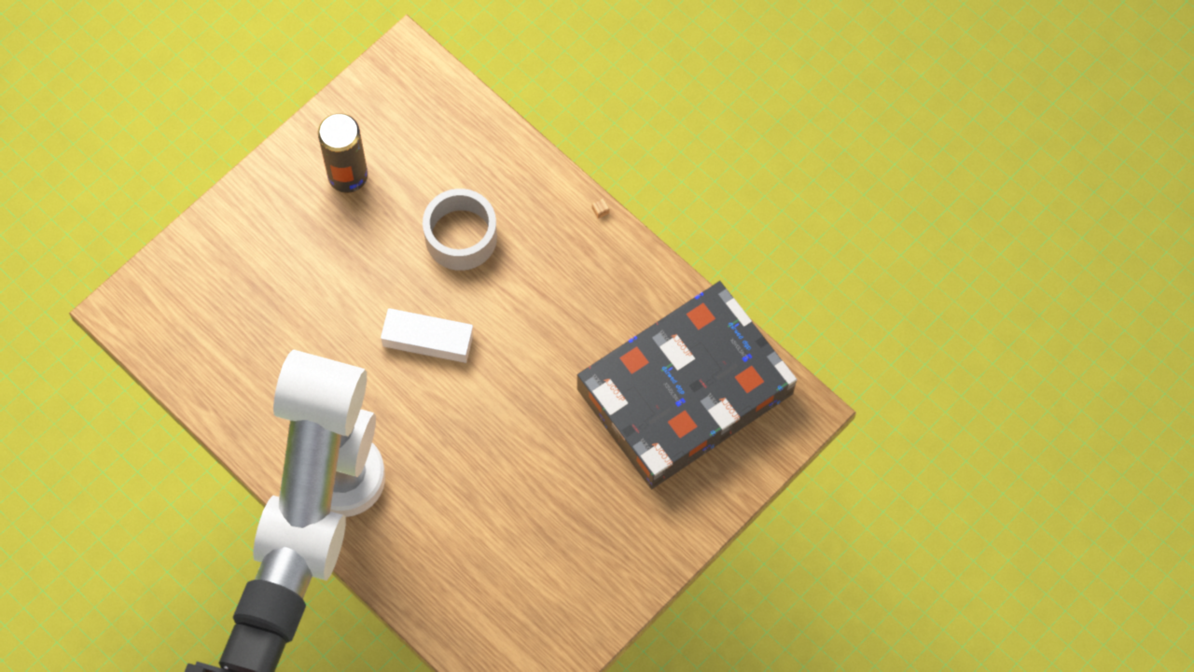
camera distance: the spot at pixel 176,466 less than the cube @ 600,208? Answer yes or no.
Answer: no
Range to the block @ 427,335? No need to be exact. Tell me briefly.
Answer: Looks like 3.0 m.
Give me the depth of the box @ 686,384. No need to be exact. Tell me briefly.
Answer: Its depth is about 3.0 m.
